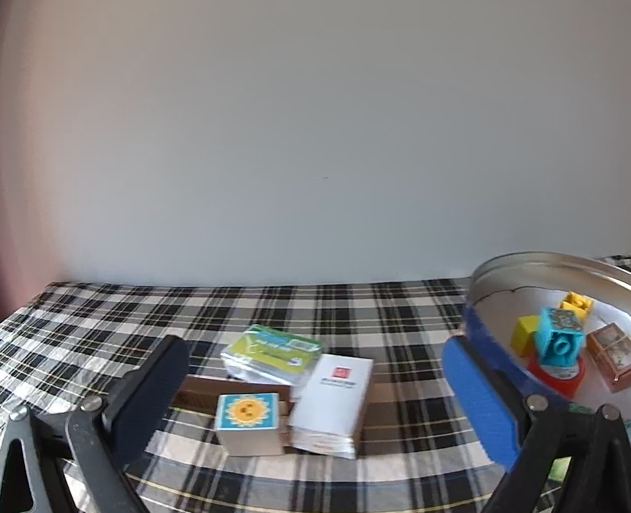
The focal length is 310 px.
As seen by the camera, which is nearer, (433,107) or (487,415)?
(487,415)

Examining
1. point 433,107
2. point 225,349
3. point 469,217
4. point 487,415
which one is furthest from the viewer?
point 469,217

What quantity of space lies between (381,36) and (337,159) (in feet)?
0.55

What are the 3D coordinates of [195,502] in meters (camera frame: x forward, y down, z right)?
(0.129, 0.148, -0.071)

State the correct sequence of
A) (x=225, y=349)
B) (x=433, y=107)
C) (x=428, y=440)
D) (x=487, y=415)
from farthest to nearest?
1. (x=433, y=107)
2. (x=225, y=349)
3. (x=428, y=440)
4. (x=487, y=415)

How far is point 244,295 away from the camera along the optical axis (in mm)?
380

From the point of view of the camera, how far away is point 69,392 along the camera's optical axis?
0.20 m

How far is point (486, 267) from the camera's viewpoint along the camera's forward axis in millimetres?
271

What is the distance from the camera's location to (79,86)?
31.4 centimetres

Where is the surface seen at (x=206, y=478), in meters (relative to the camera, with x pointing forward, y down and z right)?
(0.147, 0.141, -0.069)

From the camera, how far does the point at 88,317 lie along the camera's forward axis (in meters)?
0.32

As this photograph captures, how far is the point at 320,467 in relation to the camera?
0.16m

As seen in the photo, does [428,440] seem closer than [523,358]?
Yes

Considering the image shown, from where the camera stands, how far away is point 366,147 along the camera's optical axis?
0.34 meters

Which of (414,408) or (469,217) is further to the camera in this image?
(469,217)

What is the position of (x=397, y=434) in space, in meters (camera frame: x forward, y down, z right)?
(0.179, 0.123, 0.056)

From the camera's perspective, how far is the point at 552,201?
13.79 inches

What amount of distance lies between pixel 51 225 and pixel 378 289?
1.851 ft

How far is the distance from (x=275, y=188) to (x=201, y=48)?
0.21 m

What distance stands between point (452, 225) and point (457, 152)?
9.5 centimetres

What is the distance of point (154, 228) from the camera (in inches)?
15.32

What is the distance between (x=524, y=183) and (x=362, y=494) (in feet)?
1.35

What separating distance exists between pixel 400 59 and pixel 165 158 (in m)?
0.32
